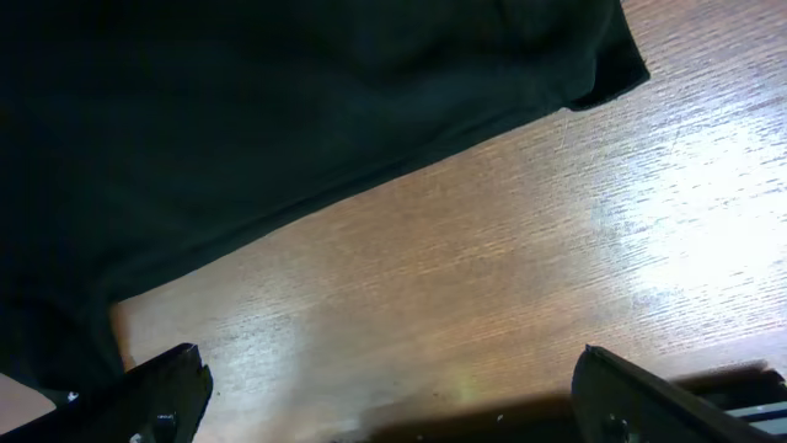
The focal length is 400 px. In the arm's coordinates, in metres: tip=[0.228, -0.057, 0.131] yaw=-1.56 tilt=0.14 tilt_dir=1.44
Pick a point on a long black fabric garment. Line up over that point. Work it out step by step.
Long black fabric garment: at (205, 116)
Going straight down, the gripper lands at: (427, 182)
Gap right in the picture ≈ -0.128 m
Gap up in the picture ≈ 0.033 m
Picture right, in the arm's axes = (cos(yaw), sin(yaw)) = (cos(-1.56), sin(-1.56)) = (0.011, -1.000)
Picture up, in the arm's axes = (-sin(yaw), cos(yaw)) = (1.000, 0.011)
Move = gap right * picture right + gap up * picture up = -0.128 * (0.011, -1.000) + 0.033 * (1.000, 0.011) = (0.032, 0.128) m
Goal = tip + move = (0.228, -0.057) + (0.032, 0.128) = (0.260, 0.071) m
Length of the move = sqrt(0.032^2 + 0.128^2) = 0.132 m
Lined up before the move (within 0.02 m)? 0.132 >= 0.02, so no
